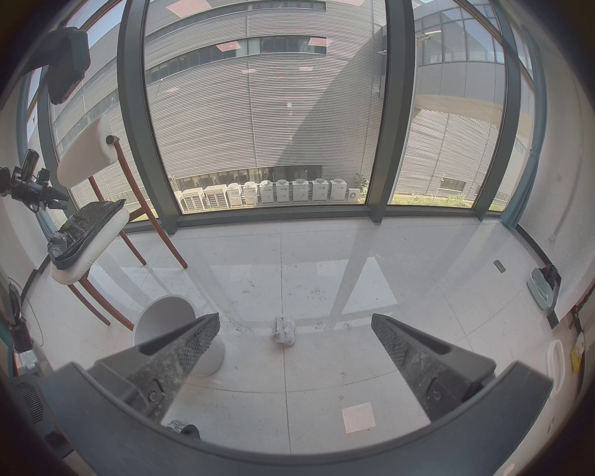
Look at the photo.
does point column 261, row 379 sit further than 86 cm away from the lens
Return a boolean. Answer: false
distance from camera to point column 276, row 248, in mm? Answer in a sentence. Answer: From where the picture was taken, point column 276, row 248 is about 883 mm away.
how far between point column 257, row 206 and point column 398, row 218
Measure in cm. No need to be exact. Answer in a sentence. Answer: The 3D distance between point column 257, row 206 and point column 398, row 218 comes to 107 cm.
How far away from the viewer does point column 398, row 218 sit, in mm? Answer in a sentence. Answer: In camera coordinates, point column 398, row 218 has a depth of 1110 mm.
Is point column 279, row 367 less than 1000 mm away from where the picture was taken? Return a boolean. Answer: true
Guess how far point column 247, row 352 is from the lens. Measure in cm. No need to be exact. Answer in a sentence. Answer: Point column 247, row 352 has a depth from the camera of 49 cm.
